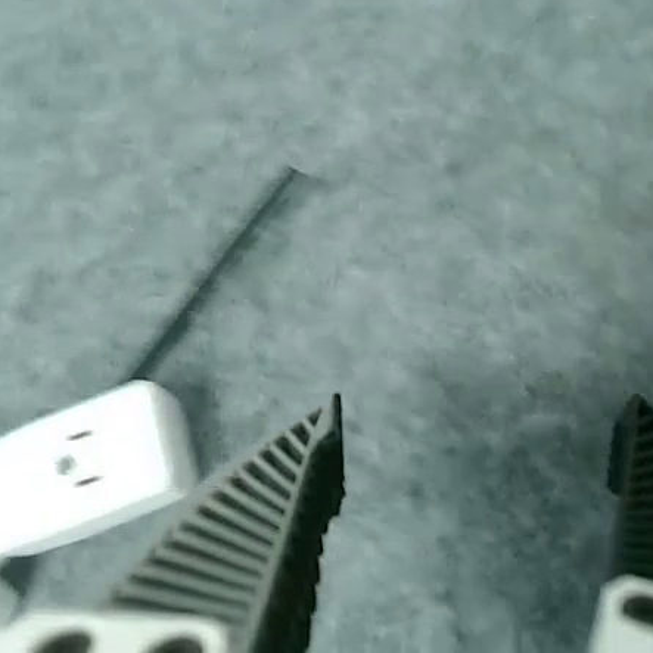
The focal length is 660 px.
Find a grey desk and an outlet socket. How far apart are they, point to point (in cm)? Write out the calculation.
Grey desk: pixel (559, 167), depth ≈ 19.3 cm
Outlet socket: pixel (80, 468), depth ≈ 16.4 cm
Offset across the image ≈ 14.8 cm
Depth offset = 19.3 − 16.4 = 2.9 cm
Straight-line distance = √(offset across the image² + depth offset²) = √(14.8² + 2.9²) = 15.1 cm
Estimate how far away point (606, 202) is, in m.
0.186
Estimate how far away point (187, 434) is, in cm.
18.3
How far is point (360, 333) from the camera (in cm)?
18.7
